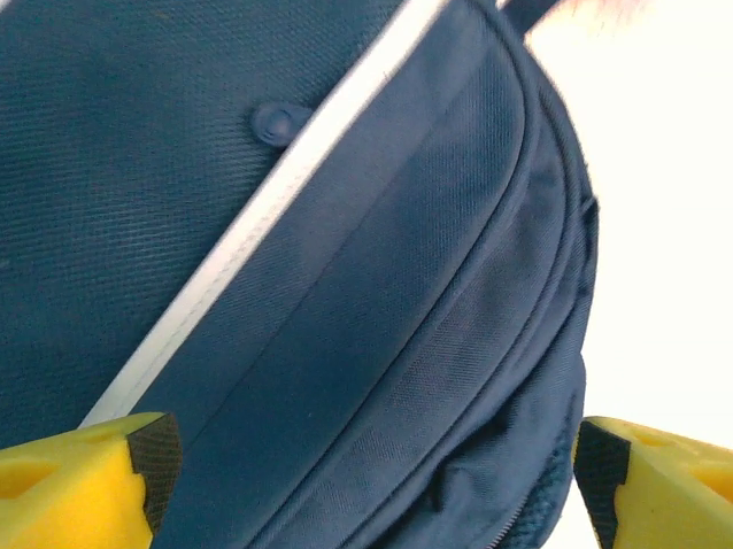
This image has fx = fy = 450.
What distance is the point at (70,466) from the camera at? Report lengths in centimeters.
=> ~6.8 centimeters
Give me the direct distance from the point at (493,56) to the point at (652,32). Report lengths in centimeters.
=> ~17.4 centimeters
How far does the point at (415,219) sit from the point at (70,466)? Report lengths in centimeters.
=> ~10.4 centimeters
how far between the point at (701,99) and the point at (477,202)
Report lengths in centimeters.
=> ~19.7 centimeters
